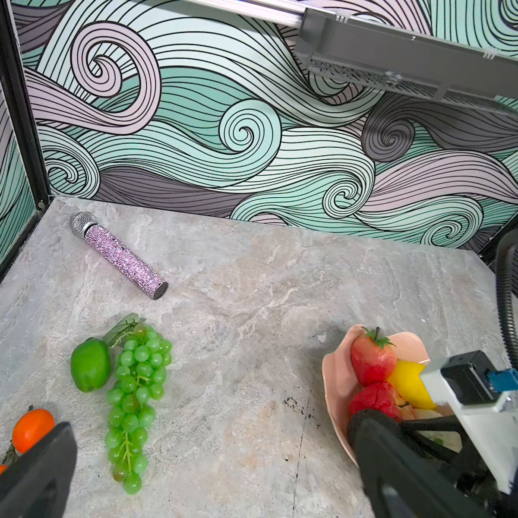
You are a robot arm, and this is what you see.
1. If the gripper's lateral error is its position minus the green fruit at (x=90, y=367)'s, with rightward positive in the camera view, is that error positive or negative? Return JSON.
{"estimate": "positive"}
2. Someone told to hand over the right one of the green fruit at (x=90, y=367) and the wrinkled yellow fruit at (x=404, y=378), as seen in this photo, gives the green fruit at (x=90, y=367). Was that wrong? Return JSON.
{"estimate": "yes"}
